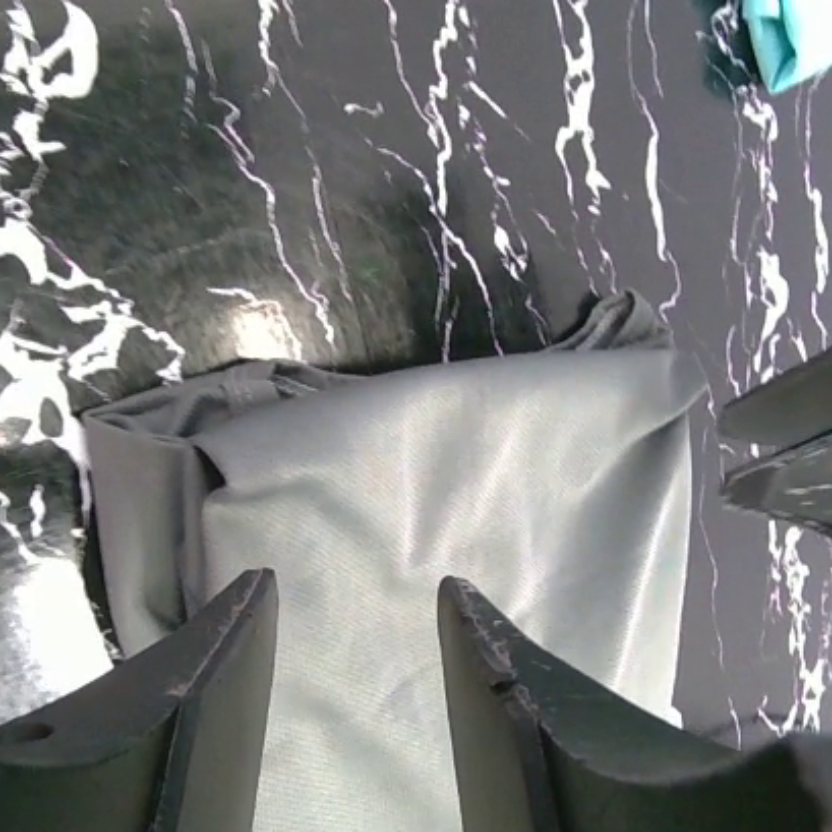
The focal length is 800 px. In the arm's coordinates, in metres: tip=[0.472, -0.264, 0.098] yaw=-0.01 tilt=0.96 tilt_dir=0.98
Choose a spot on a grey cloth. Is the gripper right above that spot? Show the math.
Grey cloth: at (529, 477)
Going straight down, the gripper lands at: (253, 564)
Offset right in the picture ≈ 0.107 m
Offset up in the picture ≈ 0.014 m
Picture right, in the arm's axes = (cos(yaw), sin(yaw)) = (cos(-0.01), sin(-0.01)) = (1.000, -0.010)
Picture up, in the arm's axes = (-sin(yaw), cos(yaw)) = (0.010, 1.000)
Move = offset right · picture right + offset up · picture up = 0.107 · (1.000, -0.010) + 0.014 · (0.010, 1.000) = (0.107, 0.013) m
Target = tip + move = (0.472, -0.264) + (0.107, 0.013) = (0.579, -0.251) m
Distance to move = √(0.107² + 0.013²) = 0.108 m
Lined up (within 0.02 m)? 0.108 ≥ 0.02, so no
